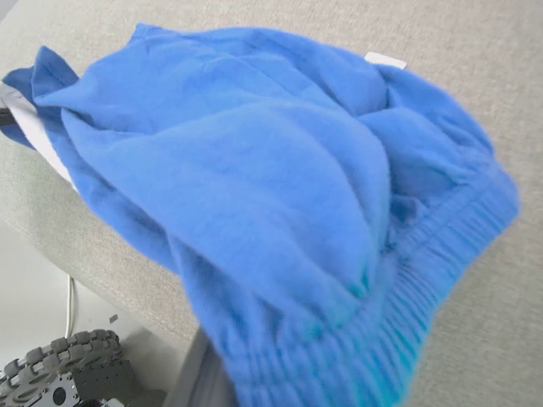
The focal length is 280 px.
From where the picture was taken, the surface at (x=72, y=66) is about 11 in away.
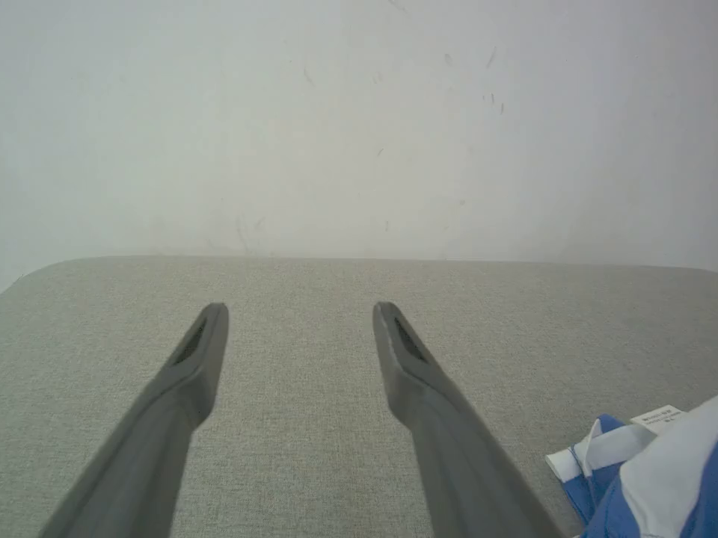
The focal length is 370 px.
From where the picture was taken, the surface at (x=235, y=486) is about 9 in away.
